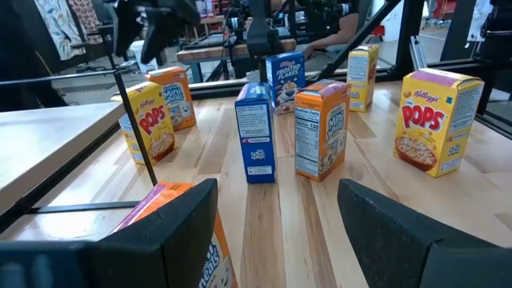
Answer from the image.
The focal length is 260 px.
With the gripper as reference, the yellow cereal box @ column 442, row 93 sits to the right.
Along the tool axis, the yellow cereal box @ column 442, row 93 sits beyond the tool tip by 20.6 centimetres.
In the wrist view, the vertical jog that puts the tool tip in line with the yellow cereal box @ column 442, row 93 is 1.2 centimetres up.
